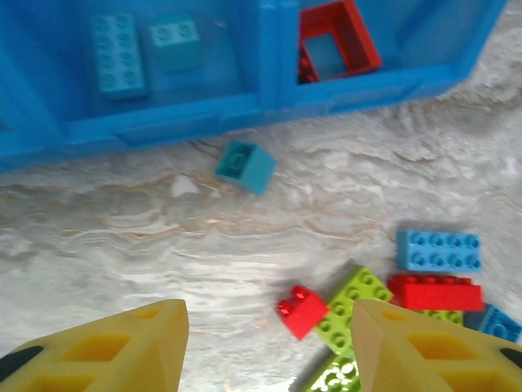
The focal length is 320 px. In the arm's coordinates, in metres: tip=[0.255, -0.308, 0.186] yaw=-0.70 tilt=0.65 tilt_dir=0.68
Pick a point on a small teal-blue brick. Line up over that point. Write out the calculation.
Small teal-blue brick: at (245, 167)
Going straight down, the gripper lands at: (240, 279)
Offset right in the image ≈ 0.001 m
Offset up in the image ≈ 0.084 m
Image right, in the arm's axes = (cos(yaw), sin(yaw)) = (cos(-0.70), sin(-0.70)) = (0.765, -0.644)
Image up, in the arm's axes = (-sin(yaw), cos(yaw)) = (0.644, 0.765)
Move = offset right × image right + offset up × image up = 0.001 × (0.765, -0.644) + 0.084 × (0.644, 0.765) = (0.055, 0.064) m
New position = tip + move = (0.255, -0.308) + (0.055, 0.064) = (0.310, -0.244) m
Length of the move = √(0.055² + 0.064²) = 0.084 m
Lined up to begin with (within 0.02 m)? 0.084 ≥ 0.02, so no
